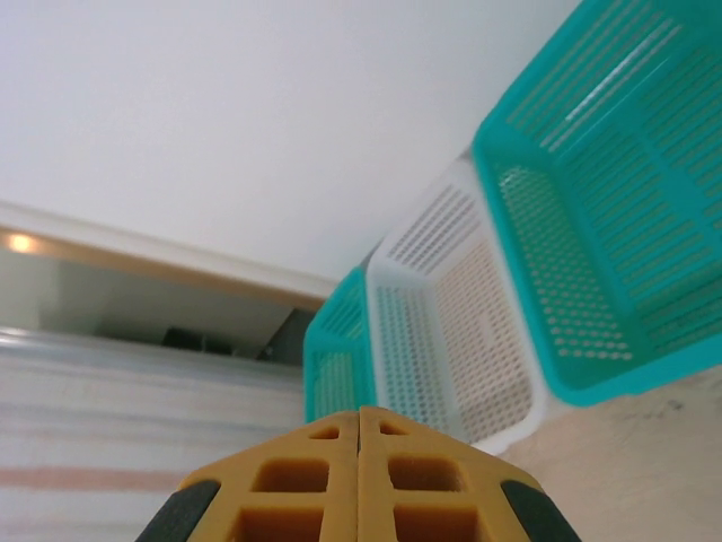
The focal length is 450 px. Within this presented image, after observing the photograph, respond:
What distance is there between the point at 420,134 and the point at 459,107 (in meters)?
0.066

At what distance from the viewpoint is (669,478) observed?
1.209 ft

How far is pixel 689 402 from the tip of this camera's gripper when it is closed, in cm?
39.6

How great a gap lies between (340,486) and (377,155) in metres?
0.637

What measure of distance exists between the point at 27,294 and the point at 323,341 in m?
3.171

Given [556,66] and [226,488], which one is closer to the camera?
[226,488]

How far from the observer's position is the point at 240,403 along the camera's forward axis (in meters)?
1.020

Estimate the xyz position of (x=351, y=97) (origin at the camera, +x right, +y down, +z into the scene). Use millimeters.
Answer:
(-9, -225, 584)

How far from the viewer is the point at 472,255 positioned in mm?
653

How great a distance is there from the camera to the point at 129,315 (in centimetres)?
353.8

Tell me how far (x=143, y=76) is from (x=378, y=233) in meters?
0.446

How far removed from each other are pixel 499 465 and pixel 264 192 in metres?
0.689

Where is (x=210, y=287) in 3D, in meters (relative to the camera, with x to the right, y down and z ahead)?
(-0.305, 0.039, 0.915)

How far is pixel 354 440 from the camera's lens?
0.076 metres

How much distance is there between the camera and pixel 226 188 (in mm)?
703

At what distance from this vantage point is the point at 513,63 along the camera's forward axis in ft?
1.841

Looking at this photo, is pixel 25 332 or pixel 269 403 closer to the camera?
pixel 25 332

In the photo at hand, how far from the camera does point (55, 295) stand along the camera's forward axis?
319.9 centimetres

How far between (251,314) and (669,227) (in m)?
3.545

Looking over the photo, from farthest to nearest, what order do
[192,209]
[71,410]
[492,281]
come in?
[71,410], [192,209], [492,281]

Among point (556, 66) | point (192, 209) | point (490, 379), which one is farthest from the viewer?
point (192, 209)

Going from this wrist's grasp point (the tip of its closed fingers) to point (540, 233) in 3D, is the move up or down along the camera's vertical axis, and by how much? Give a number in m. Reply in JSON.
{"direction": "up", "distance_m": 0.071}

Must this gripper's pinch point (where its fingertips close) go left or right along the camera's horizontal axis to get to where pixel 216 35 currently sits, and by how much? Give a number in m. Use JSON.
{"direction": "left", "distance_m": 0.164}

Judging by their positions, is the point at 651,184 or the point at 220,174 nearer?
the point at 651,184

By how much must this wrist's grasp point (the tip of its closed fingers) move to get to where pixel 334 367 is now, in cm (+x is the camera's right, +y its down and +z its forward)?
(-4.8, 16.4, 79.3)

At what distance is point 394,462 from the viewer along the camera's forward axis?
0.234 ft

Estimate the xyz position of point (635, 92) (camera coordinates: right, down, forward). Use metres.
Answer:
(0.298, -0.189, 0.474)
